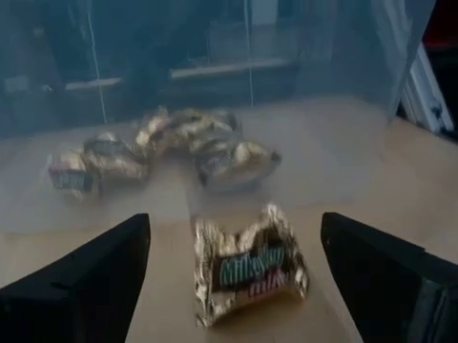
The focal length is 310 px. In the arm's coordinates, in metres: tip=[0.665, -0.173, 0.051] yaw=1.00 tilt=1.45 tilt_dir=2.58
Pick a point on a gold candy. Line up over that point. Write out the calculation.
Gold candy: at (249, 262)
Spot straight below the gripper: (233, 249)
Gap right in the picture ~ 0.006 m
Gap up in the picture ~ -0.003 m
Picture right, in the arm's axes = (cos(yaw), sin(yaw)) = (cos(1.00), sin(1.00)) = (0.540, 0.841)
Picture up, in the arm's axes = (-sin(yaw), cos(yaw)) = (-0.841, 0.540)
Move = gap right * picture right + gap up * picture up = 0.006 * (0.540, 0.841) + (-0.003) * (-0.841, 0.540) = (0.006, 0.003) m
Goal = tip + move = (0.665, -0.173) + (0.006, 0.003) = (0.671, -0.170) m
Length of the move = sqrt(0.006**2 + 0.003**2) = 0.007 m
Lined up to begin with (within 0.02 m)? 0.007 < 0.02, so yes
